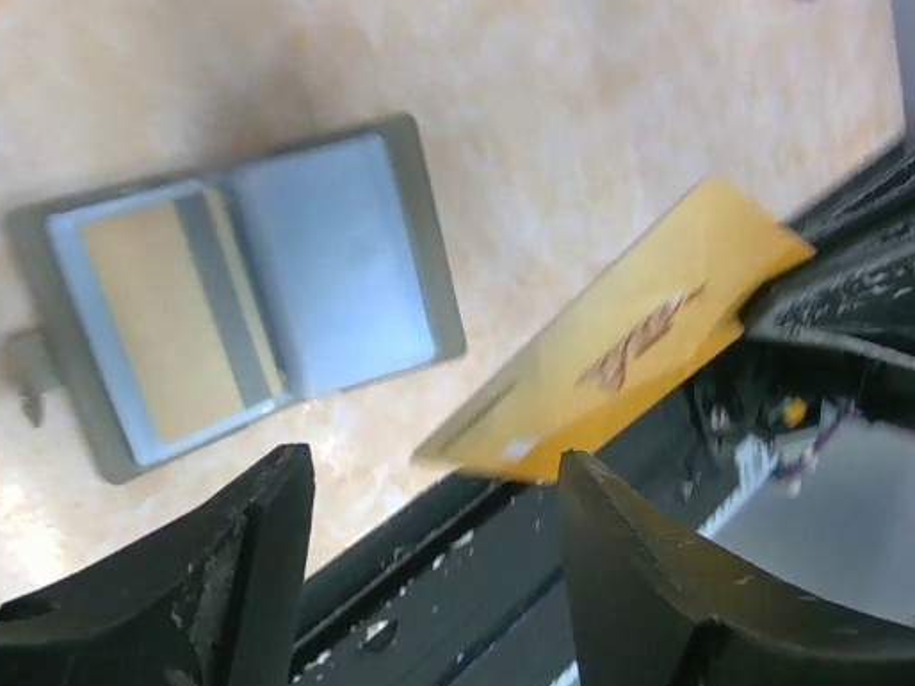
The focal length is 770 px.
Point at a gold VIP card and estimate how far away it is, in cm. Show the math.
Pixel: (650, 325)
Edge pixels: (491, 474), (766, 213)
Apparent size = √((766 − 491)² + (474 − 213)²) = 379 px
Actual size ≈ 8.2 cm
Distance = focal length × actual size / apparent size = 770 × 8.2 / 379 = 16.7 cm
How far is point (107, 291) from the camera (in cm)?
27.7
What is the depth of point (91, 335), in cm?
27.6
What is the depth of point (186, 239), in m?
0.290
